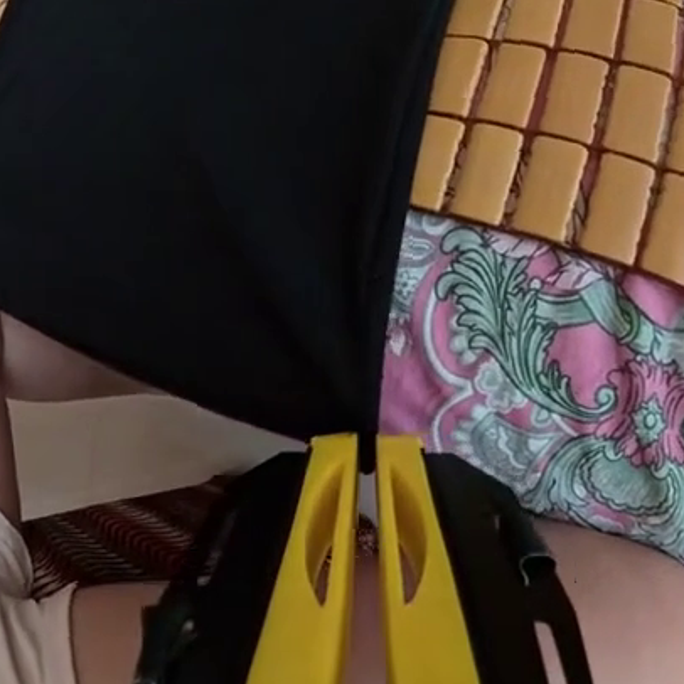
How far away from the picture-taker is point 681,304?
0.148 metres

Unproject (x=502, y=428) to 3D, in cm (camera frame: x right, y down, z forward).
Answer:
(6.4, 3.3, 17.8)

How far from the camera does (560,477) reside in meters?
0.171

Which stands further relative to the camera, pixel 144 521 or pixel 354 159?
pixel 144 521

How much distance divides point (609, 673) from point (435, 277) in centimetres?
16.6

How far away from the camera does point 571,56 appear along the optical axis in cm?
16.3

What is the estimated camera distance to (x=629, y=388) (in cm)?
15.6

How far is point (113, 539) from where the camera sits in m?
0.479

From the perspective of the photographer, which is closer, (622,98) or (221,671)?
(221,671)

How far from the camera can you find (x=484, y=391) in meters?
0.180

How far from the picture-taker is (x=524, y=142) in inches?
6.74

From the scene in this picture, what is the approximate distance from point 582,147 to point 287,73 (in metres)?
0.140

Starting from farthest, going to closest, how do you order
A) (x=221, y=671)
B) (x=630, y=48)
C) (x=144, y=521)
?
(x=144, y=521)
(x=630, y=48)
(x=221, y=671)

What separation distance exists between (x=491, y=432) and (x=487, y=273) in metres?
0.063

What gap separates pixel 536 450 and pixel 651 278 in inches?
3.12

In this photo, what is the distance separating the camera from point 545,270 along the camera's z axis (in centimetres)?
17.1

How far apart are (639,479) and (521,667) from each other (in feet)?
0.441

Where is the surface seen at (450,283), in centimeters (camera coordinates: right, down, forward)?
(4.3, -2.4, 18.6)

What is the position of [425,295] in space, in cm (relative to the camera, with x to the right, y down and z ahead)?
(3.3, -1.9, 19.0)

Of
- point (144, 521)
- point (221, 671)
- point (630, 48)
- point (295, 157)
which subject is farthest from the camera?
point (144, 521)

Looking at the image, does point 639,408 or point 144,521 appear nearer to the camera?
point 639,408

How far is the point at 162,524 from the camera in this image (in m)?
0.542

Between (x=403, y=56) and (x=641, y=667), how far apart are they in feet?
0.869
